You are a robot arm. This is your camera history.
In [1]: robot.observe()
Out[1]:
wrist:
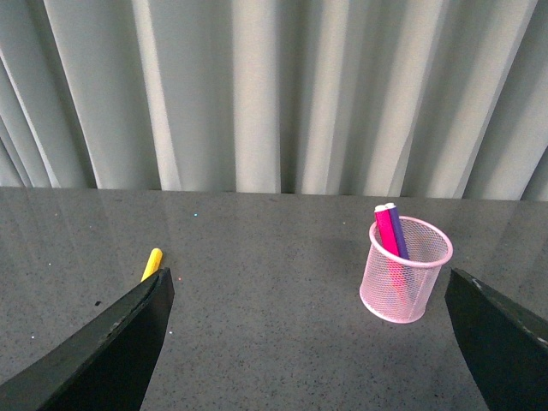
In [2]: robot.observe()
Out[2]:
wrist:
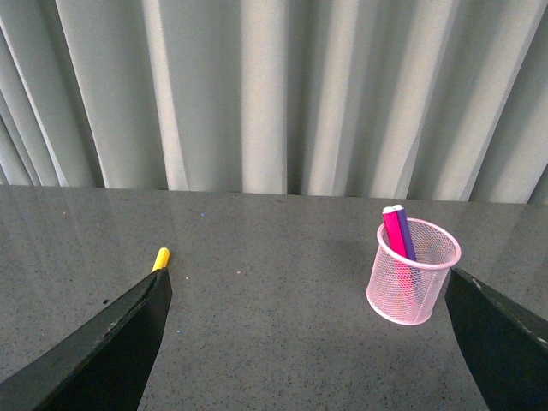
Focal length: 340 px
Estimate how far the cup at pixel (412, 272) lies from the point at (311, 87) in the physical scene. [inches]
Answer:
14.9
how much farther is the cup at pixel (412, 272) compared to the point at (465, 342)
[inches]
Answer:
10.6
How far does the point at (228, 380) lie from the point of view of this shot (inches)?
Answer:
13.3
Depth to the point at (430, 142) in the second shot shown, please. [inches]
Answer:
25.7
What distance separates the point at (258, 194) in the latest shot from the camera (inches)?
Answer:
26.6
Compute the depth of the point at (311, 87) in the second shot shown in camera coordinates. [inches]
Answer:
23.5
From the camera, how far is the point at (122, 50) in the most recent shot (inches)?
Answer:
21.7
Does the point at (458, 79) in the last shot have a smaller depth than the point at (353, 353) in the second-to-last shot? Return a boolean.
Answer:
false
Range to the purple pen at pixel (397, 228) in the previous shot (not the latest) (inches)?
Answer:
14.9
